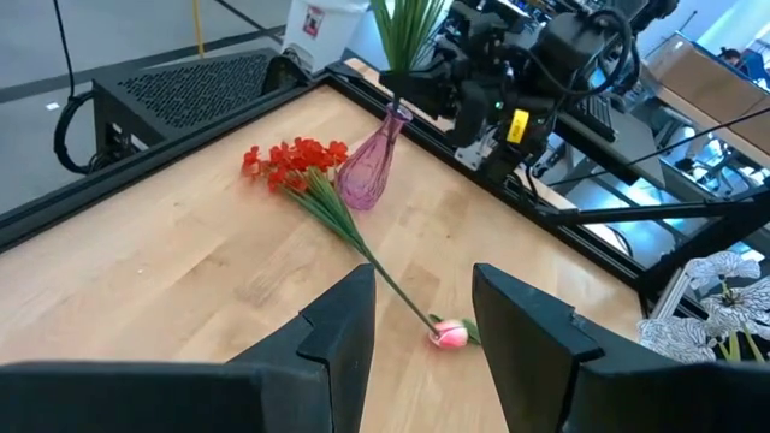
- Gripper aimed at the pink vase at pixel [365, 177], within 3 centimetres?
- Nope
- I want to know how far the pink vase at pixel [365, 177] is from the camera. I need it in cm. Round it. Don't use digits.
- Fifty-four centimetres
